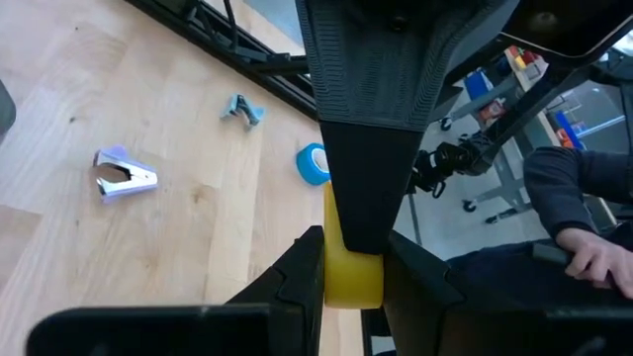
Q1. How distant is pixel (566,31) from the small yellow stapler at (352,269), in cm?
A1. 12.4 cm.

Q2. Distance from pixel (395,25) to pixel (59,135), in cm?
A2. 31.6 cm.

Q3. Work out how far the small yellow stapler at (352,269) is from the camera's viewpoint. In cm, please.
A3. 9.2 cm.

